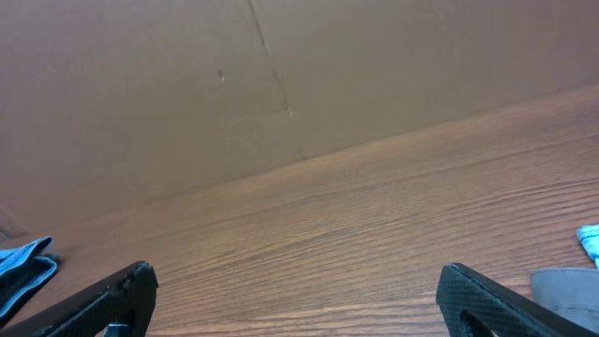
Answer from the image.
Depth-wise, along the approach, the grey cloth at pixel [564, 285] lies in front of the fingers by 3.9 in.
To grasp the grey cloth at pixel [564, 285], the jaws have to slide right.
